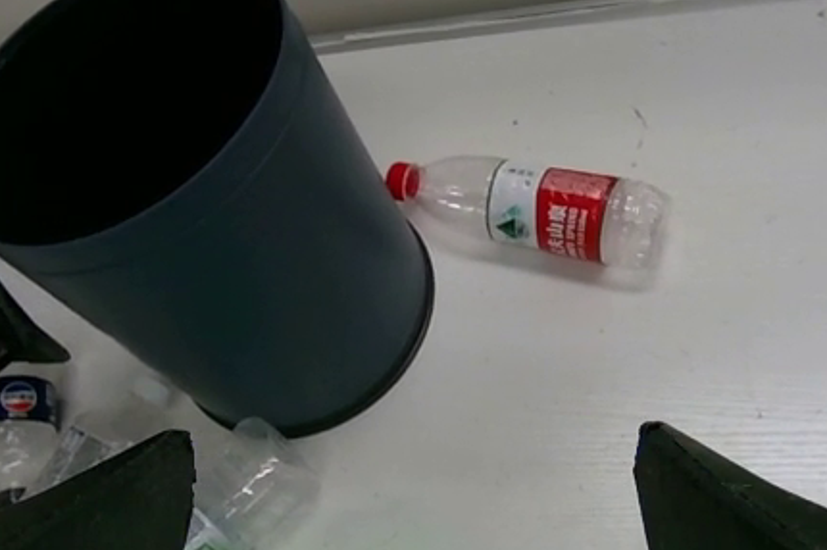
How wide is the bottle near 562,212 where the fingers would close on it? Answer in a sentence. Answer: It's about 2.4 in across.
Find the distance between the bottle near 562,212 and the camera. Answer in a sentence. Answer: The bottle near 562,212 sits about 21.4 in away.
